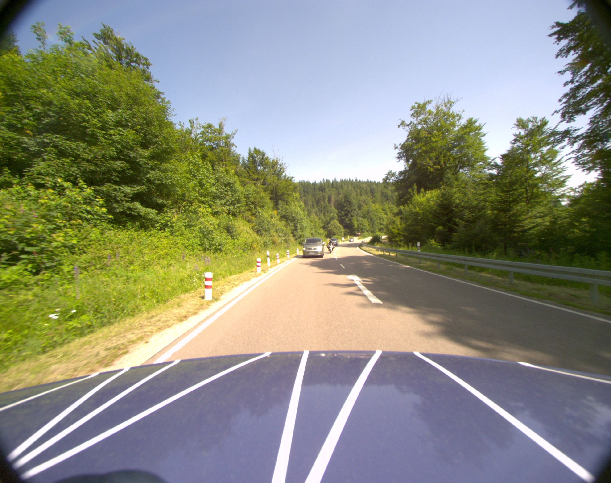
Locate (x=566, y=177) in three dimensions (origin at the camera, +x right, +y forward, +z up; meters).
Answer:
(34.01, 28.12, 8.65)

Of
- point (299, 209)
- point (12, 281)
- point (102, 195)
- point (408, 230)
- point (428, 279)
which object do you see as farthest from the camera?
point (299, 209)

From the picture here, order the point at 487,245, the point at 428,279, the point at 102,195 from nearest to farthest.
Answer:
the point at 428,279
the point at 102,195
the point at 487,245

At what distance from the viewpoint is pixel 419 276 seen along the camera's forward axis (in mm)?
9707

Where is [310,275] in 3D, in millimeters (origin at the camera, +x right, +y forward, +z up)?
(195, 10552, -1556)

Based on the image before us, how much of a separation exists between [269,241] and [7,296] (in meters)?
22.7

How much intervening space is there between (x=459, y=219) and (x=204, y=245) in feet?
70.7

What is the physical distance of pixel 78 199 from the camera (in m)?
8.64

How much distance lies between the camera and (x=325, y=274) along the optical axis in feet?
35.2

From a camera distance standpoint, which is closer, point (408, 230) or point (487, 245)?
point (487, 245)

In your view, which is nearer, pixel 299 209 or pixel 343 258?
pixel 343 258

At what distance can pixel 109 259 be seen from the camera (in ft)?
22.4

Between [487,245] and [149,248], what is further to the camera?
[487,245]

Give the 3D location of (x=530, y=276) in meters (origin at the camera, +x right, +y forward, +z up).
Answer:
(6.28, 6.03, -0.90)

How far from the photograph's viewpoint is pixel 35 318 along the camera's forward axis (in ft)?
13.7

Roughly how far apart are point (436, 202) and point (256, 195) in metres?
23.1

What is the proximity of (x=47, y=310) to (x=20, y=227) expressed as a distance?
8.56ft

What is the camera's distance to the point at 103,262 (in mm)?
6869

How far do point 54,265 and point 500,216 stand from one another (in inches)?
1001

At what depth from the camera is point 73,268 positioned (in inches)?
238

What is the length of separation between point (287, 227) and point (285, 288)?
3207 centimetres

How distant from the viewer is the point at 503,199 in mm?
16324

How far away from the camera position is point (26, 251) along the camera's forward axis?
5.26 meters
